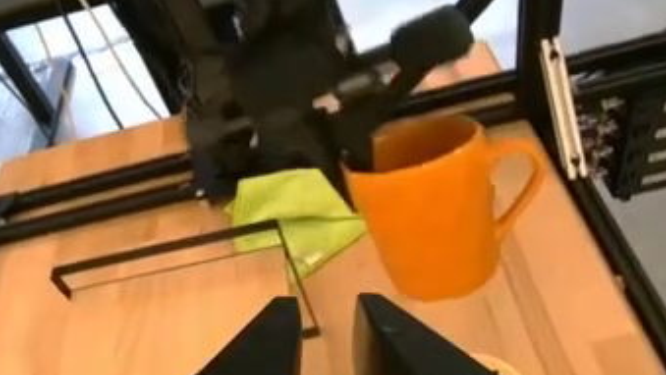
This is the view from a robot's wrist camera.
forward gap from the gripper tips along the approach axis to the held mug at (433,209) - 287 mm
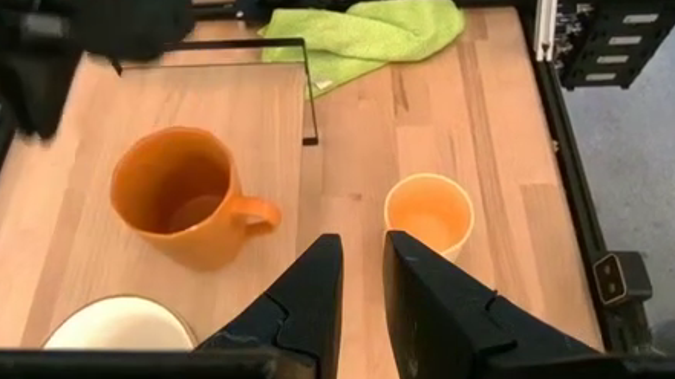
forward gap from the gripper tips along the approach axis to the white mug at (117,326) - 140 mm
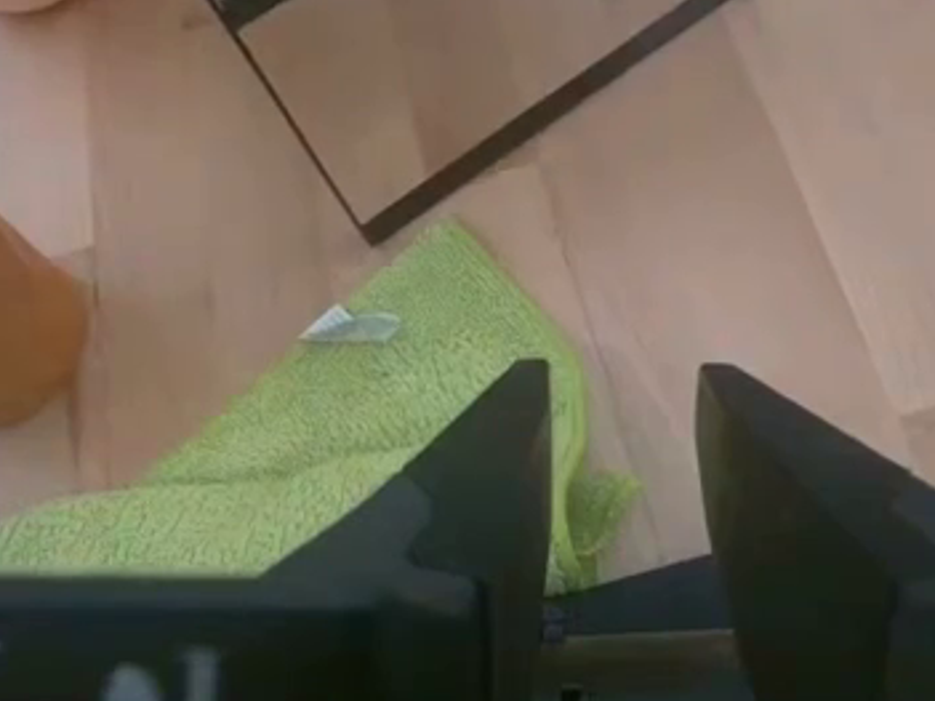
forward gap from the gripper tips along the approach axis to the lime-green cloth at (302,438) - 175 mm
